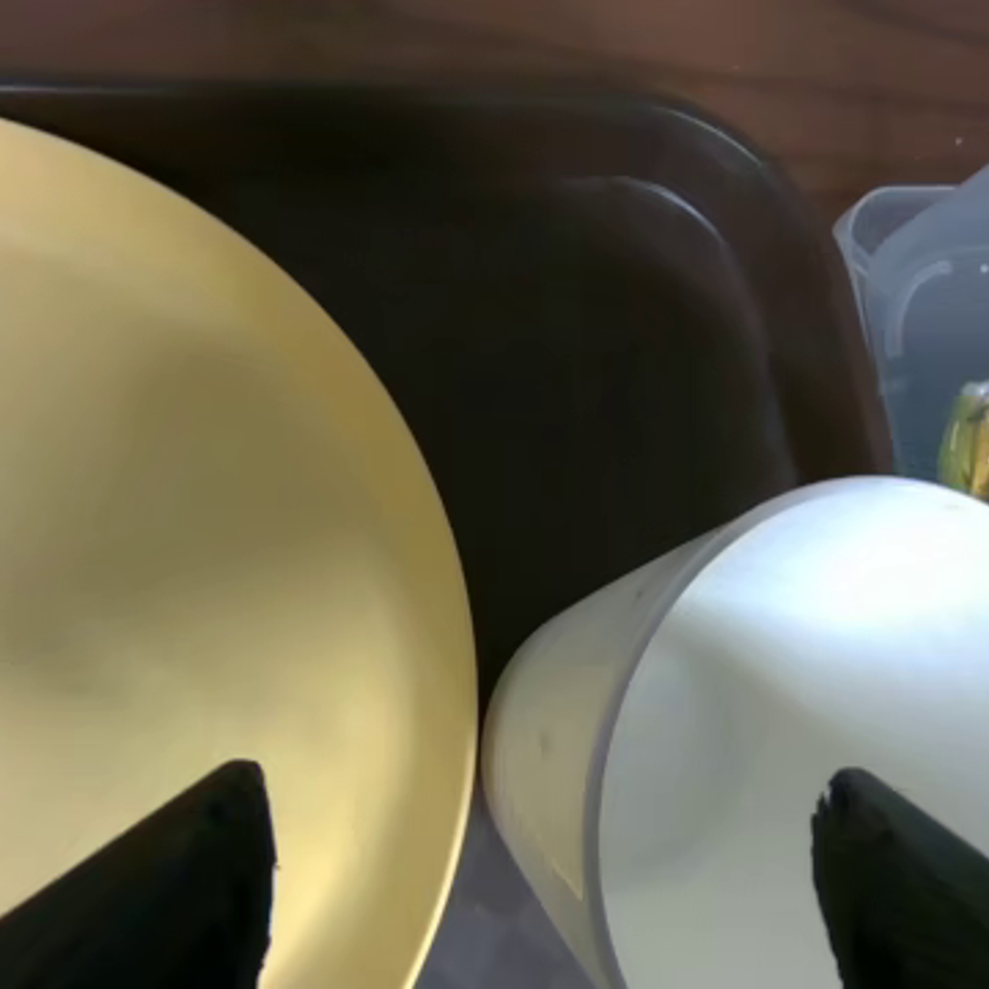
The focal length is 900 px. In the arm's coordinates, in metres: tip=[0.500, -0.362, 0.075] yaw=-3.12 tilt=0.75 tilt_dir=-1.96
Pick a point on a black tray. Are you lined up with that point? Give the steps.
Black tray: at (561, 259)
Going straight down, the gripper lands at: (539, 810)
Error right in the picture ≈ 0.029 m
Error up in the picture ≈ 0.102 m
Picture right, in the arm's axes = (cos(yaw), sin(yaw)) = (cos(-3.12), sin(-3.12)) = (-1.000, -0.022)
Picture up, in the arm's axes = (-sin(yaw), cos(yaw)) = (0.022, -1.000)
Move = error right · picture right + error up · picture up = 0.029 · (-1.000, -0.022) + 0.102 · (0.022, -1.000) = (-0.027, -0.103) m
New position = tip + move = (0.500, -0.362) + (-0.027, -0.103) = (0.473, -0.465) m
Distance to move = √((-0.027)² + (-0.103)²) = 0.106 m
Lined up (within 0.02 m)? 0.106 ≥ 0.02, so no
